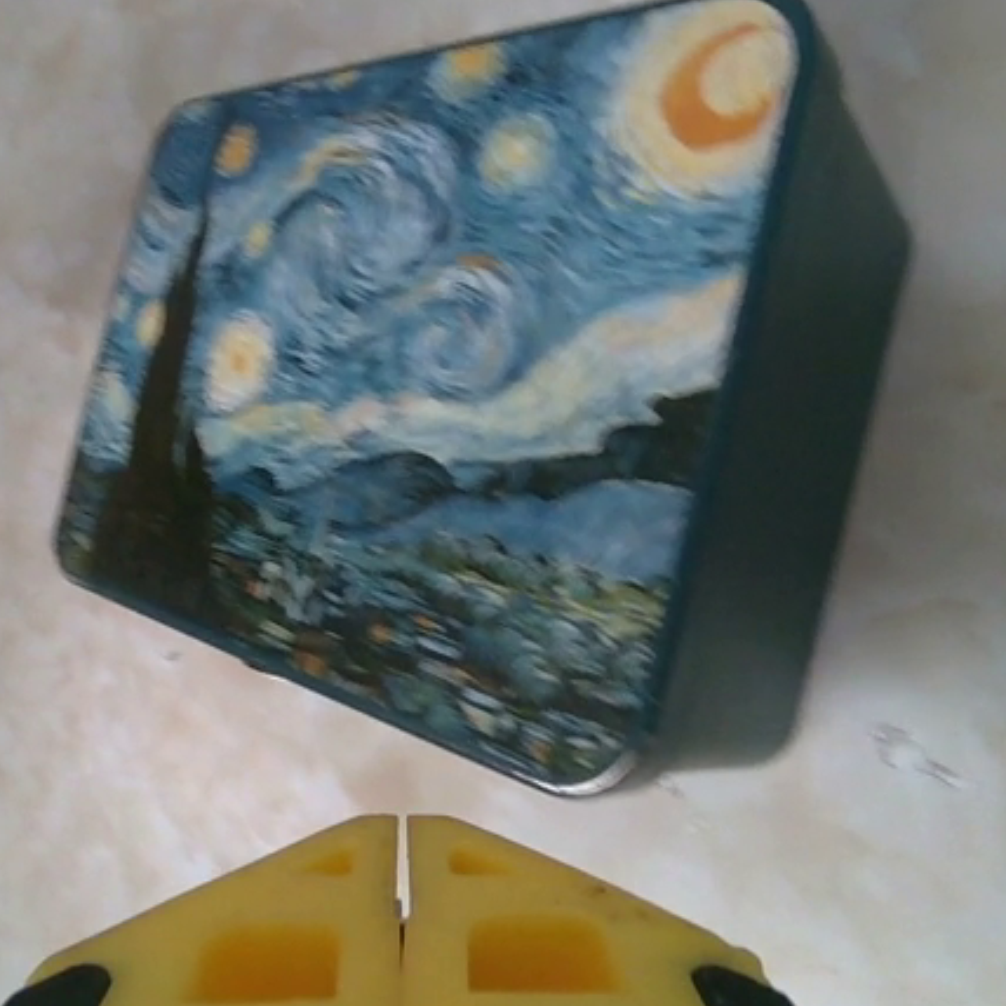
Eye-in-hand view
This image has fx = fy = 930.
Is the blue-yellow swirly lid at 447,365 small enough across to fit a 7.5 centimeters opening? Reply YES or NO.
NO

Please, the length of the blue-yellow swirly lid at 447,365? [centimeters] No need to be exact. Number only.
18

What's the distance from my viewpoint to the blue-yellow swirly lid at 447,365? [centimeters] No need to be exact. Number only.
17

